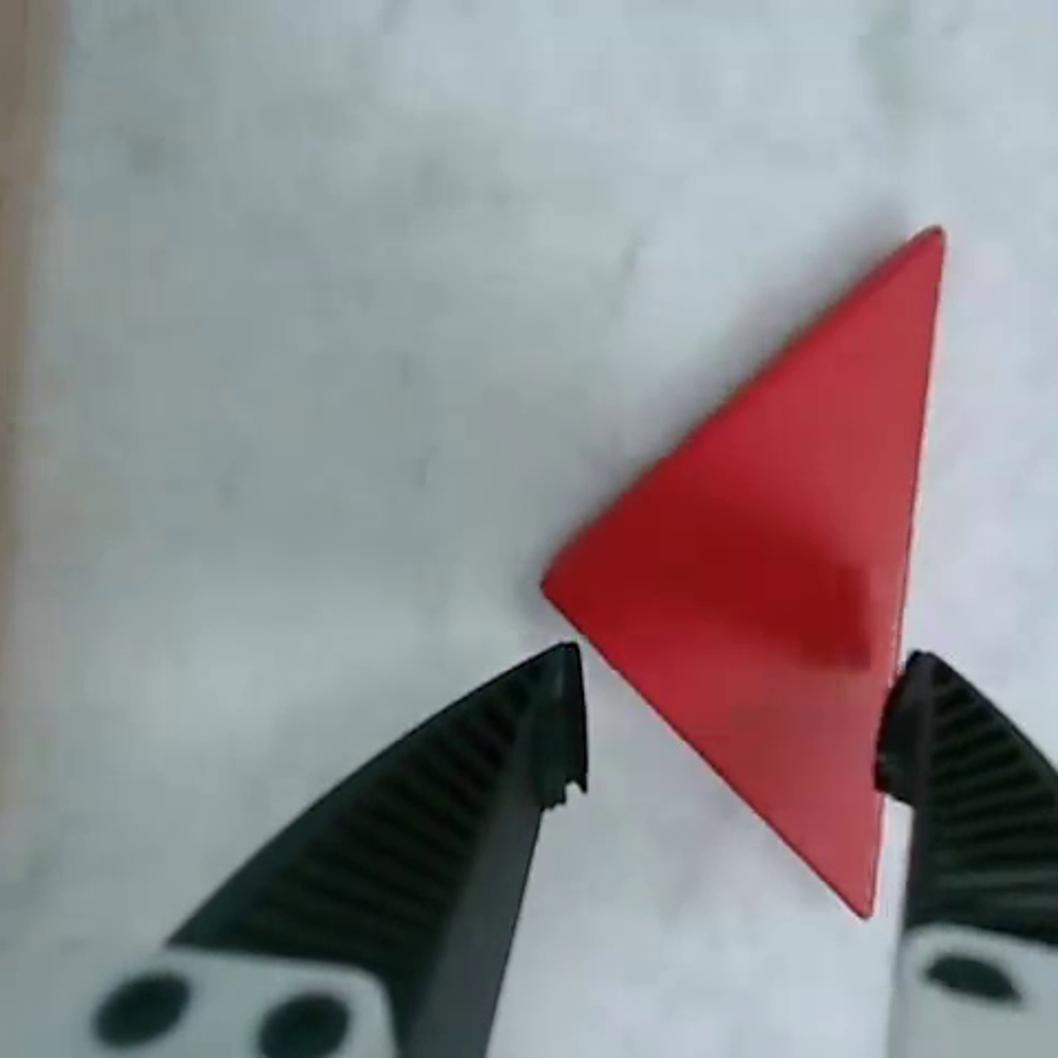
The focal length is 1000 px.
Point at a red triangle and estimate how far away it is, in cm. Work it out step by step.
Position in the image: (768, 554)
Endpoints: (572, 537), (907, 574)
Apparent span = √((907 − 572)² + (574 − 537)²) = 337 px
True span ≈ 4.8 cm
Depth = focal length × true span / apparent span = 1000 × 4.8 / 337 = 14.2 cm
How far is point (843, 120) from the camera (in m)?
0.131
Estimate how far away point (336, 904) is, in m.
0.087
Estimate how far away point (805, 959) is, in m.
0.157
